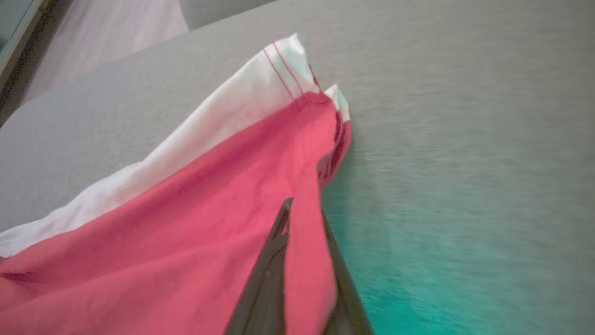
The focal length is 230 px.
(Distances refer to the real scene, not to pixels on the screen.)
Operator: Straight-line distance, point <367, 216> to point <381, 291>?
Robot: Around 3.1 cm.
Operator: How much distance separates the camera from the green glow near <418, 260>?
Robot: Roughly 9.0 cm from the viewpoint.
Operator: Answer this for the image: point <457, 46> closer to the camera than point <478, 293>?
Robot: No
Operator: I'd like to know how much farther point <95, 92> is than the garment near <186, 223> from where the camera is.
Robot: About 11.4 cm.
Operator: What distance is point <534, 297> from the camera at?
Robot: The depth is 7.5 cm.
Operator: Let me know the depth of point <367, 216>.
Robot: I'd say 10.1 cm.
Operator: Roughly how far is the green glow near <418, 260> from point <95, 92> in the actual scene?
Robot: That's roughly 34.6 cm.
